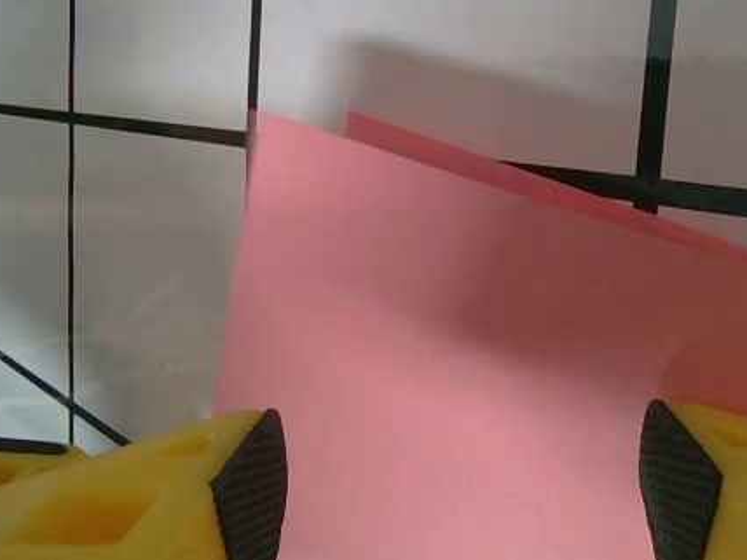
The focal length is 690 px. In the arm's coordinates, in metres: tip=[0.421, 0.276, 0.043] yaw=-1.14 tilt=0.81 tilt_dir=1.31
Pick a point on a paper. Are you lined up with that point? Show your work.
Paper: at (461, 342)
Going straight down, the gripper lands at: (556, 400)
Offset right in the picture ~ -0.019 m
Offset up in the picture ~ 0.007 m
Picture right, in the arm's axes = (cos(yaw), sin(yaw)) = (cos(-1.14), sin(-1.14)) = (0.418, -0.909)
Picture up, in the arm's axes = (-sin(yaw), cos(yaw)) = (0.909, 0.418)
Move = offset right * picture right + offset up * picture up = -0.019 * (0.418, -0.909) + 0.007 * (0.909, 0.418) = (-0.002, 0.020) m
Target = tip + move = (0.421, 0.276) + (-0.002, 0.020) = (0.419, 0.296) m
Length of the move = sqrt((-0.002)**2 + 0.020**2) = 0.02010 m
Lined up (within 0.02 m)? 0.02010 >= 0.02, so no
